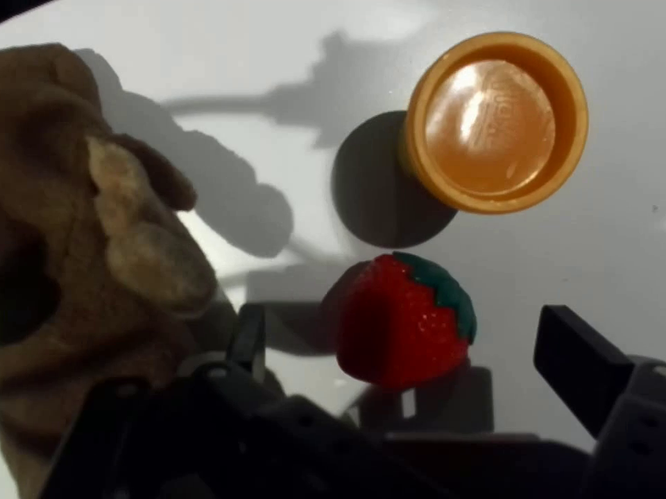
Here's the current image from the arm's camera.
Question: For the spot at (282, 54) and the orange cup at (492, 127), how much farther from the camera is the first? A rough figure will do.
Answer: 4 cm

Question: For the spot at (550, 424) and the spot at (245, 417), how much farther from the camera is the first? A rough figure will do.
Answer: 12 cm

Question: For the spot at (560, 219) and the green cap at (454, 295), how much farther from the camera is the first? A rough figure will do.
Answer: 4 cm

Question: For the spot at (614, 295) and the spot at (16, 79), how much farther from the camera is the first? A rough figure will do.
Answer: 6 cm

